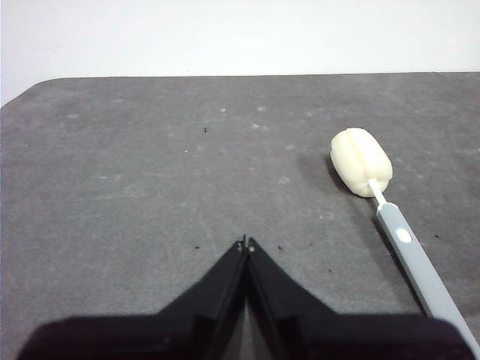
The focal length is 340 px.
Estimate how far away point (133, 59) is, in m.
0.68
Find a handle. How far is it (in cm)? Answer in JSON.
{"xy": [439, 305], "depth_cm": 23.4}
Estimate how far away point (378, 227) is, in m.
0.32
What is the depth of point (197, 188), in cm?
37.2
